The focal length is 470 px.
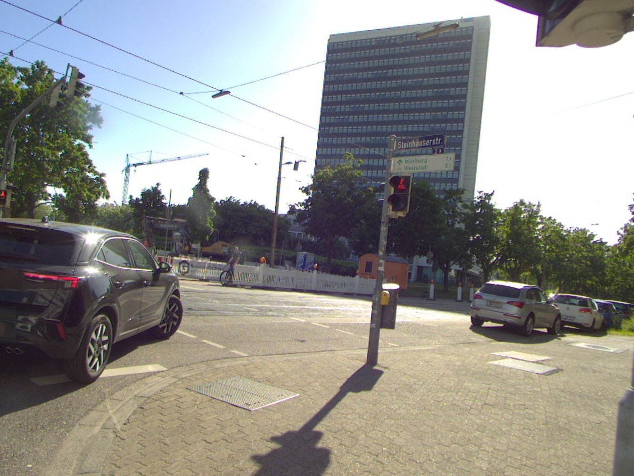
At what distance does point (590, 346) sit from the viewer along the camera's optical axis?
46.3 feet

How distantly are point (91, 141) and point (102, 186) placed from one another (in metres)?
4.23

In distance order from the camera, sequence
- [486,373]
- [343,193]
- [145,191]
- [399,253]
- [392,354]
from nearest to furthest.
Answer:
[486,373]
[392,354]
[343,193]
[145,191]
[399,253]

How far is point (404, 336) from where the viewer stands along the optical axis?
11.6m

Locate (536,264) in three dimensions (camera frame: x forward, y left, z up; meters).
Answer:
(64.38, -29.64, -3.52)

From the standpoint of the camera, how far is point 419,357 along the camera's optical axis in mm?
8626

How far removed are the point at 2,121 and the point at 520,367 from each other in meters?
31.7

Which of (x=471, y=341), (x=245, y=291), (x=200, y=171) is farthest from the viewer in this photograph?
(x=200, y=171)

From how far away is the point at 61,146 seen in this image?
31.2 meters

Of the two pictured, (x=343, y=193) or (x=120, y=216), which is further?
(x=120, y=216)

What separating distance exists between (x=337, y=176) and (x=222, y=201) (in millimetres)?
31934

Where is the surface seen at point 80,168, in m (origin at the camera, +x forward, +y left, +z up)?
(31.38, 16.25, 4.59)

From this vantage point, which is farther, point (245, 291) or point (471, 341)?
point (245, 291)

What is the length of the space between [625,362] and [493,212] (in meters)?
52.9

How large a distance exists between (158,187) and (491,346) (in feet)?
122

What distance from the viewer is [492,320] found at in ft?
50.7

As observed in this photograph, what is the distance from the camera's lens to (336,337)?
9912 mm

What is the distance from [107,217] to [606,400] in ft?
256

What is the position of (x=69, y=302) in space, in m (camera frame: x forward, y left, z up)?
(4.06, 2.22, -0.56)

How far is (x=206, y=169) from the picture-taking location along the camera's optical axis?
30.7 meters

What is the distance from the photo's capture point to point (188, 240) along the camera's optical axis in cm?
3386

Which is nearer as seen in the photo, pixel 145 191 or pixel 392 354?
pixel 392 354

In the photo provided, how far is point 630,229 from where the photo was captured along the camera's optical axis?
100ft
